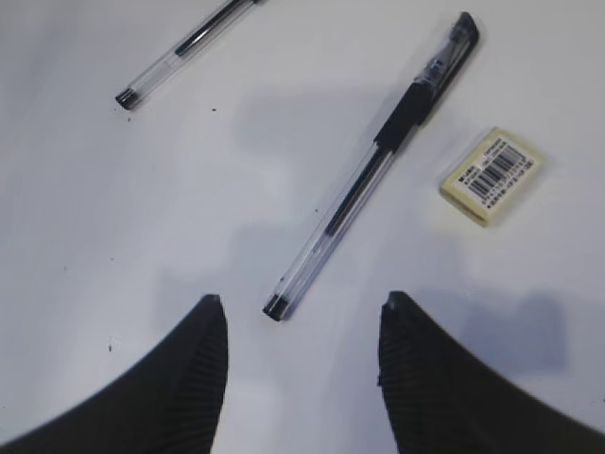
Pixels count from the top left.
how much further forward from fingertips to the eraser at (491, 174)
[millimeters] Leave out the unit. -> 59
